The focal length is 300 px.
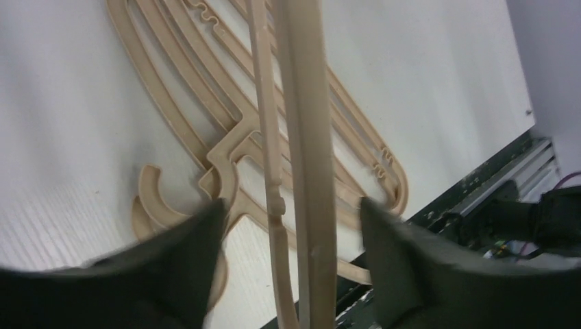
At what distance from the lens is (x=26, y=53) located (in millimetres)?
207

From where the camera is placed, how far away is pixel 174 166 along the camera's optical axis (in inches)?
9.93

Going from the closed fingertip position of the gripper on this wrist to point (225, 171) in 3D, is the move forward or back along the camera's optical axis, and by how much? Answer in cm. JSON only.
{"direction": "forward", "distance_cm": 10.9}

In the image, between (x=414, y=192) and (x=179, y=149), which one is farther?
(x=414, y=192)

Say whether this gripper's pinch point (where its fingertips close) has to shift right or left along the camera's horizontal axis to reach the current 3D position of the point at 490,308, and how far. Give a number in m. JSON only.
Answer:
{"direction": "right", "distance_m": 0.036}

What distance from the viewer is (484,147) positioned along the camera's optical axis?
0.510 metres

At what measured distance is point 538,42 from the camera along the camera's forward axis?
603 mm

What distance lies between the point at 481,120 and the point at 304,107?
534 millimetres

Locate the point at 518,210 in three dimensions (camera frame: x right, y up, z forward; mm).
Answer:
(341, -68, 449)

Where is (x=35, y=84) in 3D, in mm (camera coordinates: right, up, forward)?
(-184, 57, 208)

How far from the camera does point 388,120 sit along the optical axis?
39.1cm

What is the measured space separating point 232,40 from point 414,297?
27.2 cm

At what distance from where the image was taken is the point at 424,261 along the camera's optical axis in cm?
7.2

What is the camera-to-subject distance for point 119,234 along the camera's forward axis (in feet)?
0.750

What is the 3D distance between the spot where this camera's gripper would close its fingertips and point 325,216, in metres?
0.057

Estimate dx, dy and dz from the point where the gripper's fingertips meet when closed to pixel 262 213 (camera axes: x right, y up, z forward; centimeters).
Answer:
(-3.0, -2.8, 14.0)

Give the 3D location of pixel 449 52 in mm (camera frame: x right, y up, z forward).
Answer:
(248, 182, 472)

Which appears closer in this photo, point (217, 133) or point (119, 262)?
point (119, 262)

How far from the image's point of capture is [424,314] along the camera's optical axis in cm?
6.9

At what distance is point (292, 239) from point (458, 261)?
0.239 meters

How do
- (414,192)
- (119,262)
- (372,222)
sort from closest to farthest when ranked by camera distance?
(119,262) → (372,222) → (414,192)

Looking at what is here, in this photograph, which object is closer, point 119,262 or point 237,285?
point 119,262

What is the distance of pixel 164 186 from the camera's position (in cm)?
24.7

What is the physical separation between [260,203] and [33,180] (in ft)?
0.567

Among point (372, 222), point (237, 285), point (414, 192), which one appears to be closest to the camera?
point (372, 222)

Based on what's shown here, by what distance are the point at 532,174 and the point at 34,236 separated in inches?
30.04
